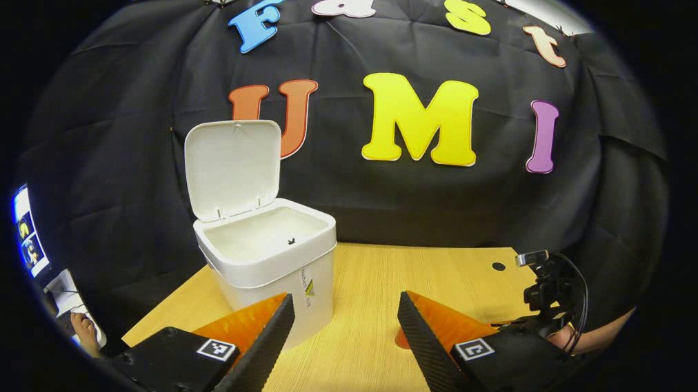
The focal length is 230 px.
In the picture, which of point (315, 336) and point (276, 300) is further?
point (315, 336)

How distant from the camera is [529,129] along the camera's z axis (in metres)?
0.516

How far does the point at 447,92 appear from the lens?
54.1 cm

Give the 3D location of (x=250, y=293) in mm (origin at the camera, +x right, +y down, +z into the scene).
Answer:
(-126, 139, 236)

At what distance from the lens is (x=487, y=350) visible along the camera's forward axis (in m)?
0.053

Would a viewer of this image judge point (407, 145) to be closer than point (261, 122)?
No

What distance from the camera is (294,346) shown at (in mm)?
336

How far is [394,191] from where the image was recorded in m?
0.669

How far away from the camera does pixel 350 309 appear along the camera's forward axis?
0.465 m

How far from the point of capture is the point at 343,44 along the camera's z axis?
1.776ft

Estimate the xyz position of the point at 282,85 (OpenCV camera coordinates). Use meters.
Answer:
(-0.209, -0.398, 0.596)

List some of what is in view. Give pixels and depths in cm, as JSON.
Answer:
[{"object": "white garbage bin", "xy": [270, 263], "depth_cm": 24.5}, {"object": "can", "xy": [401, 342], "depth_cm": 34.2}]

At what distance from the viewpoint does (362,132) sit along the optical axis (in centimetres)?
61.8

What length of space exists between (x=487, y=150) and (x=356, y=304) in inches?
24.74

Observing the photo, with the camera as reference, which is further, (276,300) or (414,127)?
(414,127)

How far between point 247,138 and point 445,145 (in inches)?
20.67

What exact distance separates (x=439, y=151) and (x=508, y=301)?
54.6 cm

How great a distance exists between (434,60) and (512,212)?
0.638 meters
